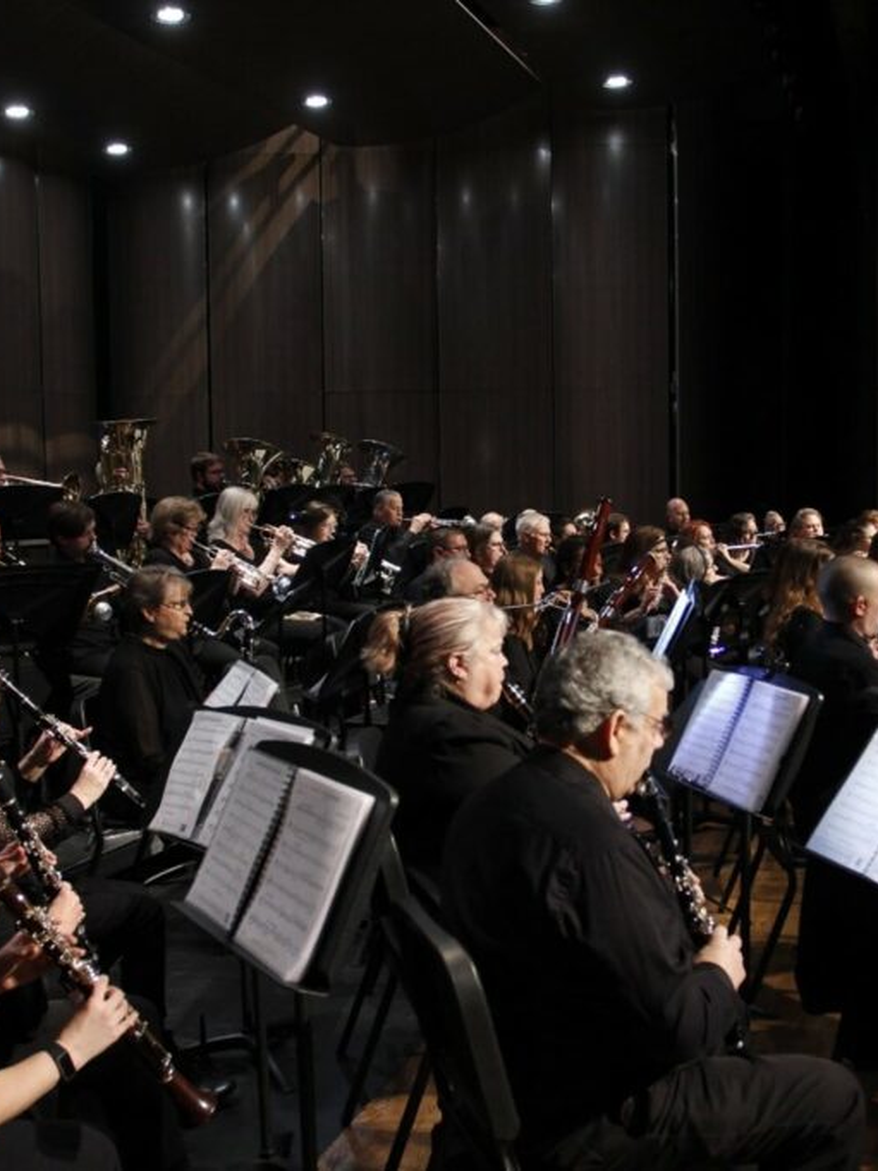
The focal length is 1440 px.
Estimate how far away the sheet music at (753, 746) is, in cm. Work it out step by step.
Edge pixels: (785, 685), (733, 807)
Real size ≈ 31.8 cm
Size in pixels = √((785 − 733)² + (807 − 685)²) = 133 px
Depth = focal length × real size ÷ size in pixels = 1440 × 31.8 ÷ 133 = 344.3 cm
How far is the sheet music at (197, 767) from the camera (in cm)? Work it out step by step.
Edge pixels: (225, 710), (168, 836)
Real size ≈ 33.3 cm
Size in pixels = √((225 − 168)² + (836 − 710)²) = 138 px
Depth = focal length × real size ÷ size in pixels = 1440 × 33.3 ÷ 138 = 347.5 cm
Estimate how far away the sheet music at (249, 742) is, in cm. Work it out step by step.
Edge pixels: (196, 840), (320, 733)
Real size ≈ 36.0 cm
Size in pixels = √((320 − 196)² + (840 − 733)²) = 164 px
Depth = focal length × real size ÷ size in pixels = 1440 × 36.0 ÷ 164 = 316.1 cm
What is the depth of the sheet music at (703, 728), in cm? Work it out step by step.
Edge pixels: (729, 671), (683, 784)
Real size ≈ 31.3 cm
Size in pixels = √((729 − 683)² + (784 − 671)²) = 122 px
Depth = focal length × real size ÷ size in pixels = 1440 × 31.3 ÷ 122 = 369.4 cm
